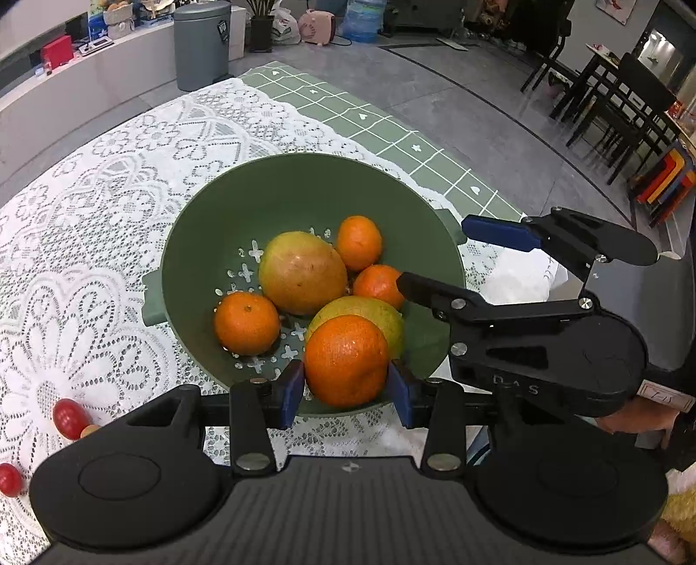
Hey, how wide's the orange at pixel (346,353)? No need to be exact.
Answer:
approx. 4 centimeters
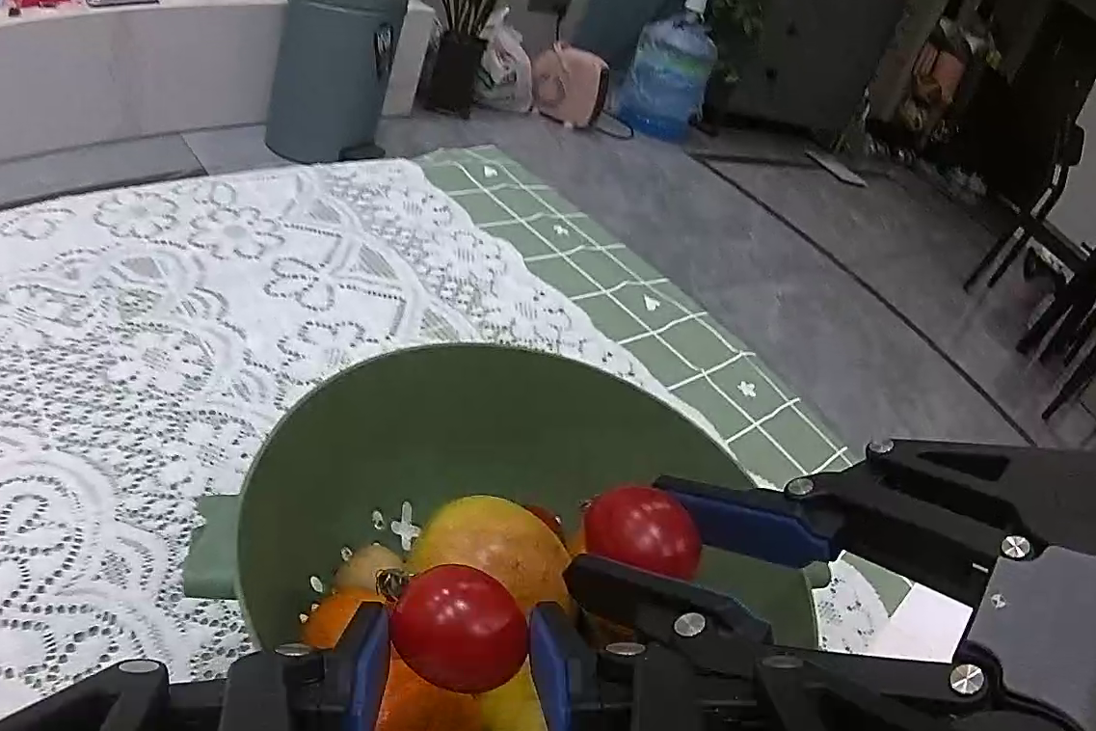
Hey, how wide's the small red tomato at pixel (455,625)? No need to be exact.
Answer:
approx. 3 centimeters
